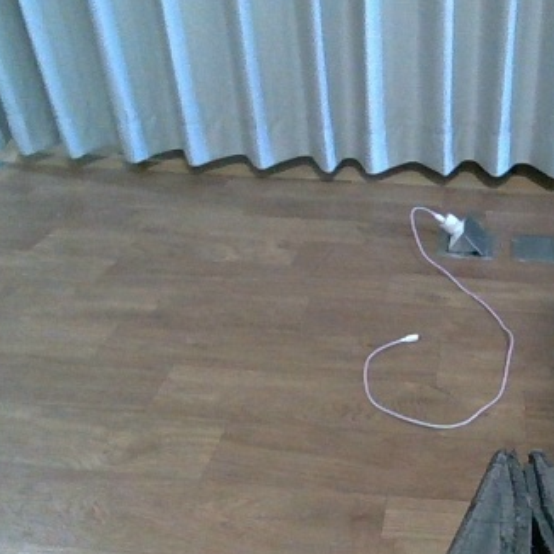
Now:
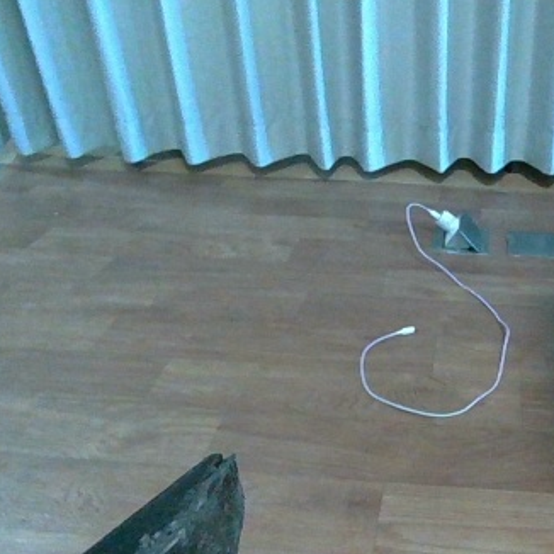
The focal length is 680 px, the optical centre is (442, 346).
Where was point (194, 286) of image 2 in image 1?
[197, 291]
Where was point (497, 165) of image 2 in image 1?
[502, 168]
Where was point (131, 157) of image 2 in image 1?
[133, 157]
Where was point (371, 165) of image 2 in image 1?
[374, 167]
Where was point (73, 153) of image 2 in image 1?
[75, 153]
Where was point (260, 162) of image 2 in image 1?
[262, 164]
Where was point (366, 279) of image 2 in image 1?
[369, 284]
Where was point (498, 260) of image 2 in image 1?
[503, 265]
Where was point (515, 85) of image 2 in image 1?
[520, 87]
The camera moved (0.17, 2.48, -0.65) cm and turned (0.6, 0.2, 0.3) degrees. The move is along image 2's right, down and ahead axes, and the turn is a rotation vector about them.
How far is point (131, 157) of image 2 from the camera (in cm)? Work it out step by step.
In image 1: (133, 157)
Lens distortion: small
Without the rotation = (133, 157) rotated by (-0.6, -0.2, -0.3) degrees = (130, 166)
Parallax in y = 166 - 157 = 9 px, too small to triangulate
Depth by eye: about 168.5 cm
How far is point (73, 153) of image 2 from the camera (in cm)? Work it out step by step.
In image 1: (75, 153)
Lens distortion: small
Without the rotation = (75, 153) rotated by (-0.6, -0.2, -0.3) degrees = (72, 162)
Parallax in y = 162 - 153 = 9 px, too small to triangulate
Depth by eye: about 169.3 cm
